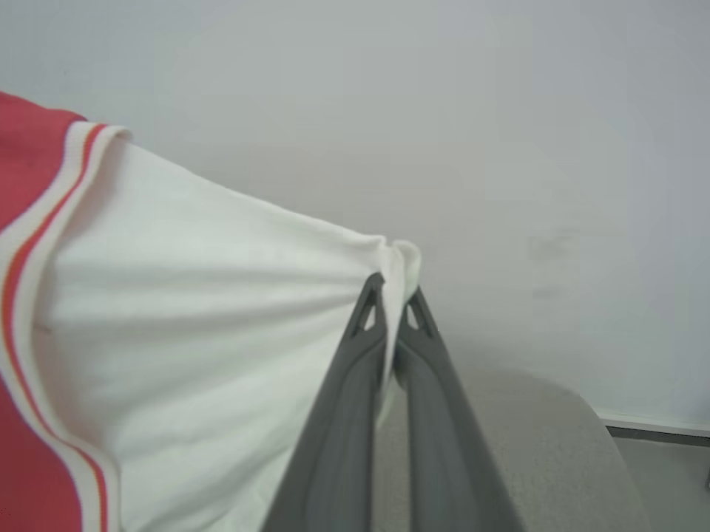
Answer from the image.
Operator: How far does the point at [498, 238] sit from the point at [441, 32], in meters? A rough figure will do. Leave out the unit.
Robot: 0.29
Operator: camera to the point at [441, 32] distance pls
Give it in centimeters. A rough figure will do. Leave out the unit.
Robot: 41
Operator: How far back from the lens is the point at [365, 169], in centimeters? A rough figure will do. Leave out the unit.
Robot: 51
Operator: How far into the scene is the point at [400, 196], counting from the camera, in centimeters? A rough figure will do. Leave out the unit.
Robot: 53
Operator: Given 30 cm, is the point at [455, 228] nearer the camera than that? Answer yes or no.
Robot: no
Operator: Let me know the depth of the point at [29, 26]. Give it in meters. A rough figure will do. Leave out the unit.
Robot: 0.47
